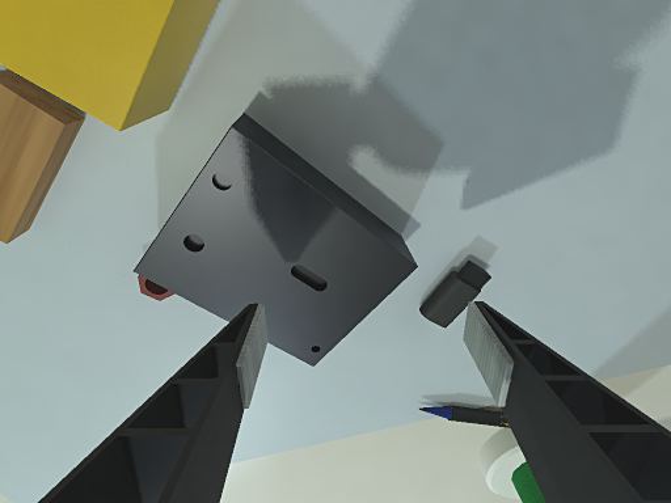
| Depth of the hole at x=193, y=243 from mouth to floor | 0.6 centimeters |
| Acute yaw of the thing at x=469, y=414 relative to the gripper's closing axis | 17° |
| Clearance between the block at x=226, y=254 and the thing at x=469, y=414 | 11.7 centimeters |
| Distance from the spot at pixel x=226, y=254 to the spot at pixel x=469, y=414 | 23.5 centimeters |
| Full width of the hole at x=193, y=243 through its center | 0.9 centimeters |
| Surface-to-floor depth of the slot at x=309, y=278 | 0.6 centimeters |
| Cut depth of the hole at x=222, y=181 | 0.4 centimeters |
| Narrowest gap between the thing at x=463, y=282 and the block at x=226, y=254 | 4.1 centimeters |
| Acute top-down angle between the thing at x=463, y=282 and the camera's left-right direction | 58° |
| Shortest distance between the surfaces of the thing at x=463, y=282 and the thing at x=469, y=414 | 8.5 centimeters |
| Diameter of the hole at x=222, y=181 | 0.8 centimeters |
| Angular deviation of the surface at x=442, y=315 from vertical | 89° |
